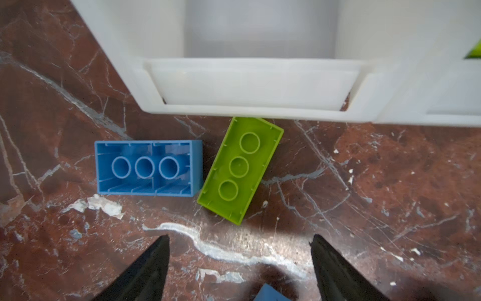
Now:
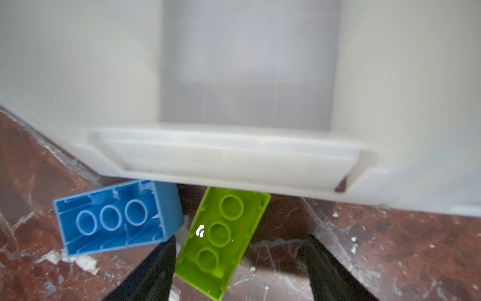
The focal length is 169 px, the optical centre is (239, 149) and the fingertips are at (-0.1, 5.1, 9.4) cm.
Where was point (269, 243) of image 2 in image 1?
[280, 179]
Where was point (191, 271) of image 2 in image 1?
[214, 200]
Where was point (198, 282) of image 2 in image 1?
[220, 209]
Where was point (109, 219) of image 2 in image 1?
[143, 168]
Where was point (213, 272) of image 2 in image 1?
[233, 200]
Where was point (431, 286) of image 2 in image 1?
[412, 206]
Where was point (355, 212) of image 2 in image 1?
[352, 148]
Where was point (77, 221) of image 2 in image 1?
[112, 165]
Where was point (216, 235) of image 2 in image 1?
[236, 169]
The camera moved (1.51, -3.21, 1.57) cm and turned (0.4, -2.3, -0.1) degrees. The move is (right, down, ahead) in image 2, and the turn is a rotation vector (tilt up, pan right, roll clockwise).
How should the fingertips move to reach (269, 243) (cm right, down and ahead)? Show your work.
Same point in image 1: (280, 179)
Lens distortion: small
Without the rotation = (280, 179) rotated by (-0.4, 2.3, 0.1) degrees = (287, 181)
Parallax in y = 181 − 243 = -62 px
Pixels from centre = 181 − 149 = 32 px
Depth = (focal length × move down − pixels from centre × move ahead) ÷ parallax = (169 × (-3.21) − 32 × 1.57) ÷ (-62) = (-542.49 − 50.24) ÷ (-62) = -592.73 ÷ (-62) = 9.6 cm
Right of the camera ≈ 1.7 cm
Down from the camera ≈ 4.9 cm
From the fingertips = (right, down, depth) − fingertips = (1.7, 4.9, 9.6) − (-0.1, 5.1, 9.4) = (1.8, -0.2, 0.2) cm
Between the fingers? yes
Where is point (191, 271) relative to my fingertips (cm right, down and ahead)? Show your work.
Same point in image 1: (214, 200)
Lens distortion: small
Without the rotation = (214, 200) rotated by (-0.4, 2.3, 0.1) degrees = (221, 201)
Parallax in y = 201 − 271 = -70 px
Pixels from centre = 201 − 149 = 52 px
Depth = (focal length × move down − pixels from centre × move ahead) ÷ parallax = (169 × (-3.21) − 52 × 1.57) ÷ (-70) = (-542.49 − 81.64) ÷ (-70) = -624.13 ÷ (-70) = 8.9 cm
Right of the camera ≈ -2.6 cm
Down from the camera ≈ 6.0 cm
From the fingertips = (right, down, depth) − fingertips = (-2.6, 6.0, 8.9) − (-0.1, 5.1, 9.4) = (-2.5, 0.9, -0.5) cm
Between the fingers? maybe
